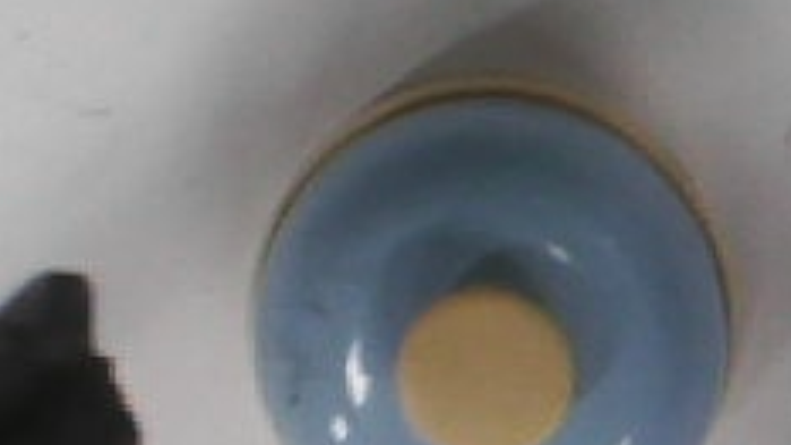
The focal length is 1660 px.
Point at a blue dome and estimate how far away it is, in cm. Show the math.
Position in the image: (510, 195)
Endpoints: (259, 331), (728, 331)
Span in pixels = 728 − 259 = 469 px
Actual span ≈ 5.2 cm
Depth = focal length × actual span ÷ span in pixels = 1660 × 5.2 ÷ 469 = 18.4 cm
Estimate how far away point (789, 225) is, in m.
0.212
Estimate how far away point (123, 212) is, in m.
0.214
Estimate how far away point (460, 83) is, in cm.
21.2
